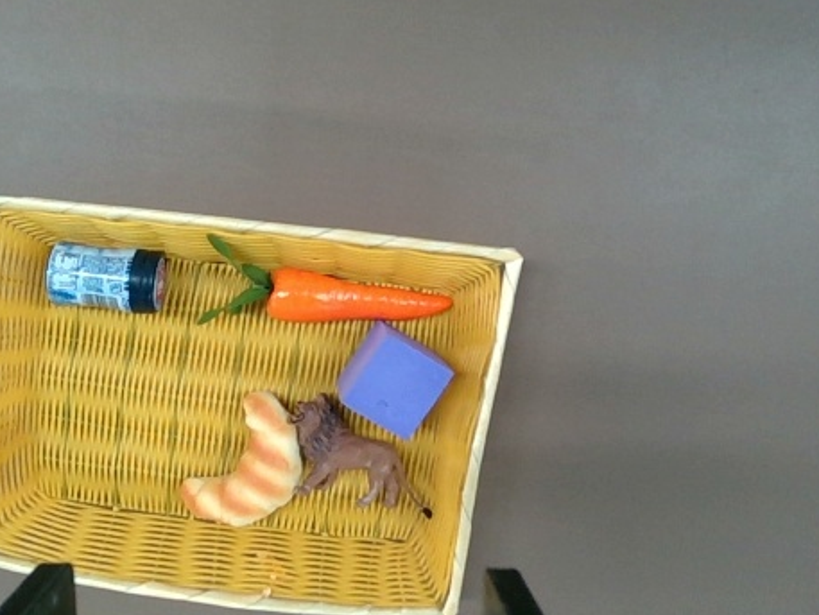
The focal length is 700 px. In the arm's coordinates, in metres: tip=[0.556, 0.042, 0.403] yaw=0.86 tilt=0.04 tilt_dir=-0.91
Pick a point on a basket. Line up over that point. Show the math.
Basket: at (95, 407)
Spot straight below the gripper: (317, 330)
Offset right in the picture ≈ -0.183 m
Offset up in the picture ≈ -0.064 m
Picture right, in the arm's axes = (cos(yaw), sin(yaw)) = (cos(0.86), sin(0.86)) = (0.652, 0.758)
Picture up, in the arm's axes = (-sin(yaw), cos(yaw)) = (-0.758, 0.652)
Move = offset right × picture right + offset up × picture up = -0.183 × (0.652, 0.758) + (-0.064) × (-0.758, 0.652) = (-0.071, -0.180) m
Target = tip + move = (0.556, 0.042) + (-0.071, -0.180) = (0.485, -0.138) m
Distance to move = √((-0.071)² + (-0.180)²) = 0.193 m
Lined up to begin with (within 0.02 m)? 0.193 ≥ 0.02, so no
